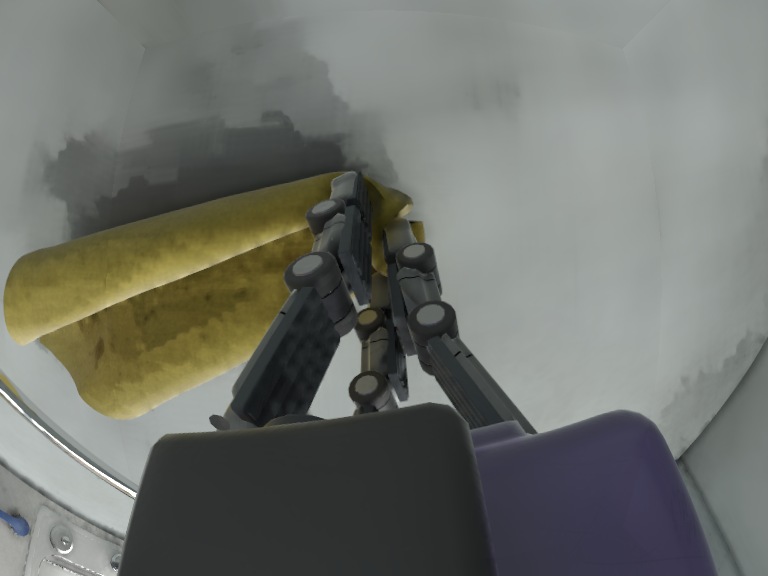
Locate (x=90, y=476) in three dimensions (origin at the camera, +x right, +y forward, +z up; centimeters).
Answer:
(-46.8, 36.7, -30.1)

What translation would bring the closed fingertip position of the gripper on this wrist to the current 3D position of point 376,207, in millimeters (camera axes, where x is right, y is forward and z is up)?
(-4, 2, 24)

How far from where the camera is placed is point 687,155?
212 mm

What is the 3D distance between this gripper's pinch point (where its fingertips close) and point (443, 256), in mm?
92

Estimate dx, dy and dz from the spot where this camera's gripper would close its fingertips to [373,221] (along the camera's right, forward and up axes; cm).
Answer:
(-0.5, -0.2, 1.7)

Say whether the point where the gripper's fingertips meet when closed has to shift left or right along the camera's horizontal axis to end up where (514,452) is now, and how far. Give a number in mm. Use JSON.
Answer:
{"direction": "right", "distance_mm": 16}

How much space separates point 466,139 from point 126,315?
24.6 centimetres

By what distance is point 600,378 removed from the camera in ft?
1.238

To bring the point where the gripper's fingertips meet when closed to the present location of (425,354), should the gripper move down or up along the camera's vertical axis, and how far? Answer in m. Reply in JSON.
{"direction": "down", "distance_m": 0.032}

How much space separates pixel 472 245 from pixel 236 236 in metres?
0.154

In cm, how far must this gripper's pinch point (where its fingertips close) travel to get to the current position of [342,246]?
5.9

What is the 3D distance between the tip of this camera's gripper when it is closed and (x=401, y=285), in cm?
3.5

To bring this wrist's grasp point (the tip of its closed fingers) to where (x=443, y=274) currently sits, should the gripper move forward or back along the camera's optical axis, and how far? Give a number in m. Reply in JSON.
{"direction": "forward", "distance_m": 0.091}

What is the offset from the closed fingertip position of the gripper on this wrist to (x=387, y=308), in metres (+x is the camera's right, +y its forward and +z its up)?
(0.001, 0.001, -0.021)

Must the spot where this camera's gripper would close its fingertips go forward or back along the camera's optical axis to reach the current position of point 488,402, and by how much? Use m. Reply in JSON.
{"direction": "back", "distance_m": 0.076}

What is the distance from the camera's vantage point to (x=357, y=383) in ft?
0.410

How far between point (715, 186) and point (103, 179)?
0.515 metres

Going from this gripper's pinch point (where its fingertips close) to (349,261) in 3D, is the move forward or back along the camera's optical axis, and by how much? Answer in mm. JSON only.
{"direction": "back", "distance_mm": 58}

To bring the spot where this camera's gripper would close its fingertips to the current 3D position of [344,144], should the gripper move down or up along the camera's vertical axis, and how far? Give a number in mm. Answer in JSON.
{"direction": "up", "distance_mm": 67}

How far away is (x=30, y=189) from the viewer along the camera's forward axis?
14.8 centimetres
